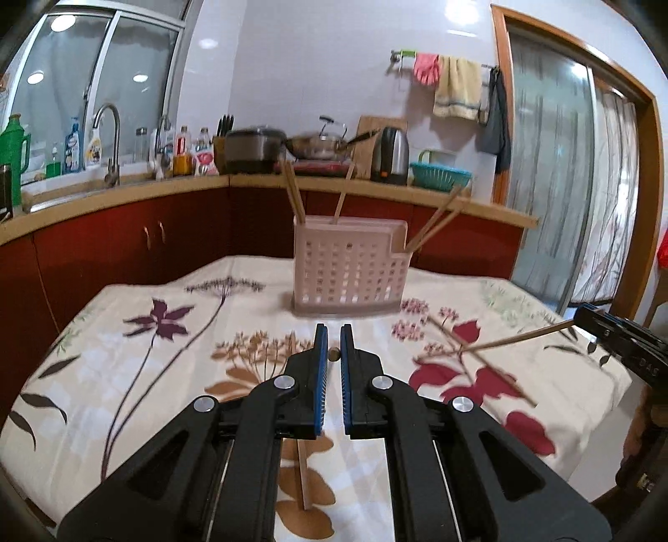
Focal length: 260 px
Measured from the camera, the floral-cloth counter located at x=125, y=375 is 22 cm away.
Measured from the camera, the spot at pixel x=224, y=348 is 31 cm away.
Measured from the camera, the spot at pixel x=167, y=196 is 67 cm away.
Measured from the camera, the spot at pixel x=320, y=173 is 95 cm away.
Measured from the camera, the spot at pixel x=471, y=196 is 102 cm away.
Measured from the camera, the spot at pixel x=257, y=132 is 100 cm away.
